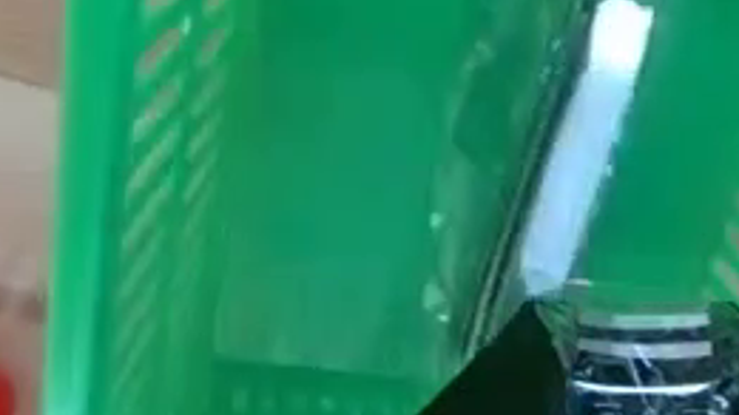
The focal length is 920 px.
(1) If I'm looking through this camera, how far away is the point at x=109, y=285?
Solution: 10 cm
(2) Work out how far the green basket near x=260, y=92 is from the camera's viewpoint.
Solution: 14 cm
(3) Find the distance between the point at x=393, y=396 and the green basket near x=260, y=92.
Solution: 6 cm
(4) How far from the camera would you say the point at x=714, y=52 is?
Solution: 14 cm
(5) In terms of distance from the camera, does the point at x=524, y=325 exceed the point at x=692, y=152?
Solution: no
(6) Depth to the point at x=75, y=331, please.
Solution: 10 cm
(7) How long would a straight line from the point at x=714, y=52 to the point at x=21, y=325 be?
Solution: 12 cm
